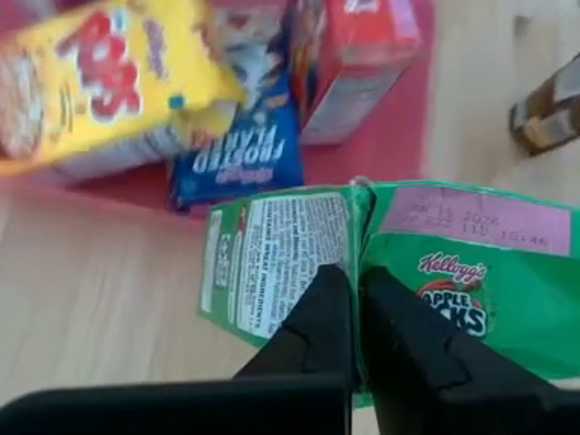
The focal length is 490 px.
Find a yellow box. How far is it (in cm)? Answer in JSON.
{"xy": [111, 92], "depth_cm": 23.3}
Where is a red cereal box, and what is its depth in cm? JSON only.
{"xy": [352, 24], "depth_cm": 22.2}
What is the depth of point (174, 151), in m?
0.25
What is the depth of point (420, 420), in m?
0.07
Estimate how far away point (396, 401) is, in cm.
7.7
